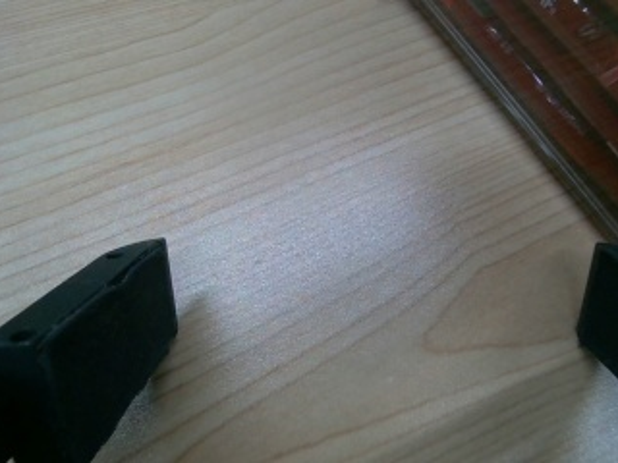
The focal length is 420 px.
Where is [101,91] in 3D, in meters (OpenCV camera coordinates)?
(-0.067, -0.046, 0.141)

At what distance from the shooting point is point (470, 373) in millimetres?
102

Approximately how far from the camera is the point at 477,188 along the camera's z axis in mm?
123

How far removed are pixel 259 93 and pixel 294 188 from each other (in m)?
0.04

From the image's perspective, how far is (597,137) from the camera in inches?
4.61

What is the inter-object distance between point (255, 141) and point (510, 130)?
82 millimetres

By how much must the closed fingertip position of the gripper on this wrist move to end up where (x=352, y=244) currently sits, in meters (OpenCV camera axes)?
(-0.005, -0.004, 0.005)

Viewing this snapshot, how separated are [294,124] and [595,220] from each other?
0.10 meters

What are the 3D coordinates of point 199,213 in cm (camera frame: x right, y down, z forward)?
(-3.1, -0.5, 12.2)

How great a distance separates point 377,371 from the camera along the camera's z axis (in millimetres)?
103

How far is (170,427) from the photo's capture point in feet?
0.33

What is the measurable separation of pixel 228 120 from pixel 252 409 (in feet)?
0.28

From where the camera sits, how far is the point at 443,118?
134mm

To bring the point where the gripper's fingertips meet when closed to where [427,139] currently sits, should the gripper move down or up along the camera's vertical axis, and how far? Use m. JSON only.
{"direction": "up", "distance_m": 0.037}

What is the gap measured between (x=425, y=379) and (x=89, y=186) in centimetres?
10.8

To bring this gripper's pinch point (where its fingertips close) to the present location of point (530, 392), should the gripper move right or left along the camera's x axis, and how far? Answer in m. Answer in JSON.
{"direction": "right", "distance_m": 0.038}

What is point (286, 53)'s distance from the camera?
0.15m

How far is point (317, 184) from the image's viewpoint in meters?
0.12

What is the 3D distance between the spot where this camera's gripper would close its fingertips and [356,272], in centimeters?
0.6

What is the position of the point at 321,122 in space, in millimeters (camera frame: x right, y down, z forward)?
(4, -35, 134)

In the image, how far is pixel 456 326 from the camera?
0.11m

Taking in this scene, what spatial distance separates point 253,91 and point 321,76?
23 millimetres
